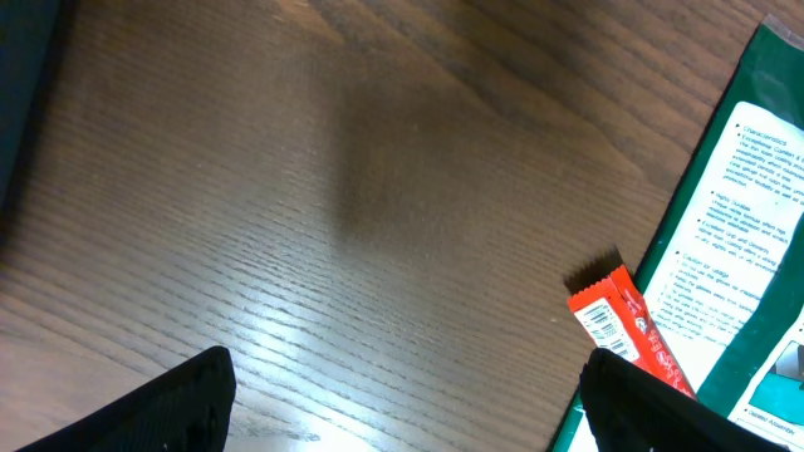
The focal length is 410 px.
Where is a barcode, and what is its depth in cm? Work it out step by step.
Position in the image: (598, 319)
Opposite edges: (595, 343), (622, 324)
Size in pixels = √((622 − 595)² + (343 − 324)²) = 33 px
True size ≈ 1.5 cm
Depth = focal length × true size / size in pixels = 410 × 1.5 / 33 = 18.6 cm
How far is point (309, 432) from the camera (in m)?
0.20
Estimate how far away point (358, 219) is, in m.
0.20
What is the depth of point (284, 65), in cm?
18.7
